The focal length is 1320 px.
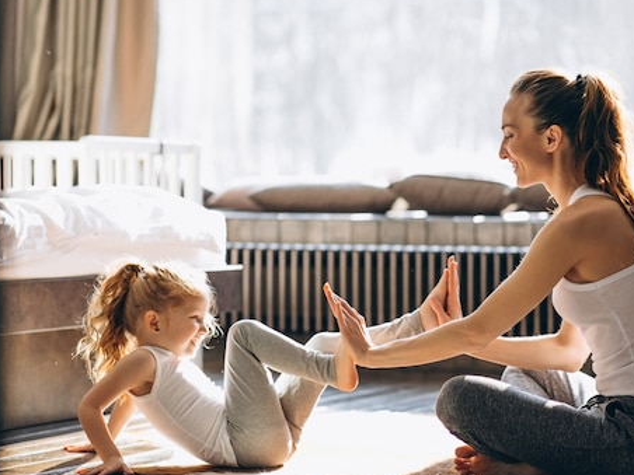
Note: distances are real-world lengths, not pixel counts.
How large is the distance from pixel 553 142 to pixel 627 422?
517 millimetres

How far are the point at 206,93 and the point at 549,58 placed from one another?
157 cm

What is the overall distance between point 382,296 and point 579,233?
268cm

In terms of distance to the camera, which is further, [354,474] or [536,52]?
[536,52]

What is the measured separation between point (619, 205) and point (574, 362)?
0.39 metres

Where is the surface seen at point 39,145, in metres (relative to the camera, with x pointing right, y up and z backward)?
(-1.07, 0.36, -5.10)

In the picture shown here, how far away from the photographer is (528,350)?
8.46ft

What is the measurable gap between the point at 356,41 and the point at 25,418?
283cm

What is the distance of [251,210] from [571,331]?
9.58ft

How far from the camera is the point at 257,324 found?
2656mm

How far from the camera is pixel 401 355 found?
2.31 meters

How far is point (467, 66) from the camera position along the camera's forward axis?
5.51m

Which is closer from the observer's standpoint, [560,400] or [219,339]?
[560,400]

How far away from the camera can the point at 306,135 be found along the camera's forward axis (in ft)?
18.9

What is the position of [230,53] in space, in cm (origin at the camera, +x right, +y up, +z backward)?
(-39, 83, -595)

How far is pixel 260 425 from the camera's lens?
2.68 meters

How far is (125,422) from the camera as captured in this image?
9.37 feet

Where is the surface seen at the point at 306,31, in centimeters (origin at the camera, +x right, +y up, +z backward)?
(-5, 90, -578)

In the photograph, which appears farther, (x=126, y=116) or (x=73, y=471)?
(x=126, y=116)

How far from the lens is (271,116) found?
5.84 metres

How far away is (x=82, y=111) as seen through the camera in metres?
5.57
